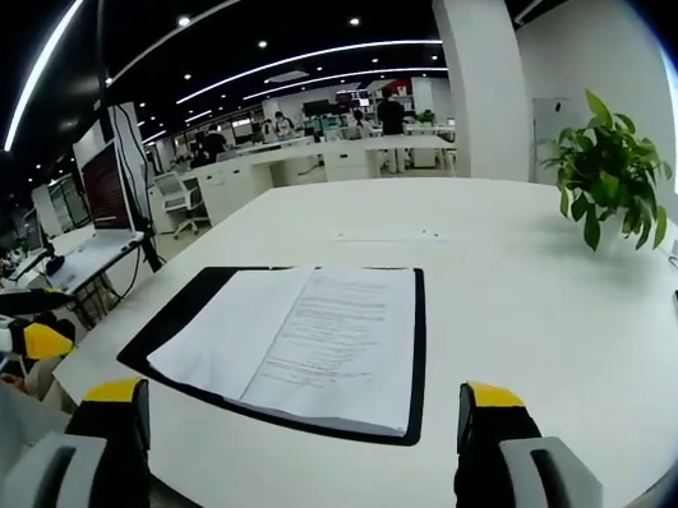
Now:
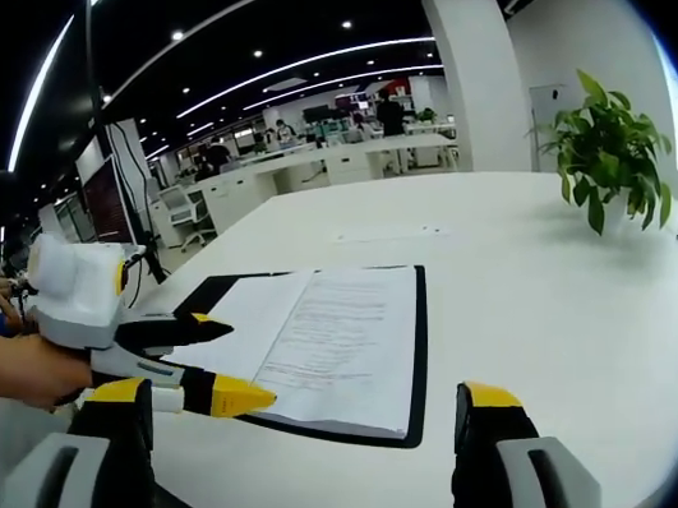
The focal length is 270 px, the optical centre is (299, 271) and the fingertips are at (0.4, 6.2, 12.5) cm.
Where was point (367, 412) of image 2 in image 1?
[368, 410]
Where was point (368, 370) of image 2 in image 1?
[369, 369]
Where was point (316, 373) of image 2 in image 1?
[318, 370]
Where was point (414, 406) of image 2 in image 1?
[413, 405]
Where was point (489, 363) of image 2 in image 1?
[486, 366]
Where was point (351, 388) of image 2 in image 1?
[353, 386]
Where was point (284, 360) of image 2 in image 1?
[285, 356]
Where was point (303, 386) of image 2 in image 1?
[305, 382]
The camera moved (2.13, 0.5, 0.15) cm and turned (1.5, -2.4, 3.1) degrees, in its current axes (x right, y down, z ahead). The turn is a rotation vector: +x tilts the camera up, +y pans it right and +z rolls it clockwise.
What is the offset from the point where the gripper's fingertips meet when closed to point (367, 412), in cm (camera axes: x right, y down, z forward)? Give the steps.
Same point in image 1: (368, 410)
Lens distortion: too large to triangulate
Estimated depth ≈ 22.9 cm
Right of the camera ≈ 6.5 cm
Down from the camera ≈ 13.6 cm
From the fingertips = (right, down, depth) - fingertips = (6.5, 13.6, 22.9) - (0.4, 6.2, 12.5) = (6.1, 7.4, 10.4) cm
Between the fingers? no
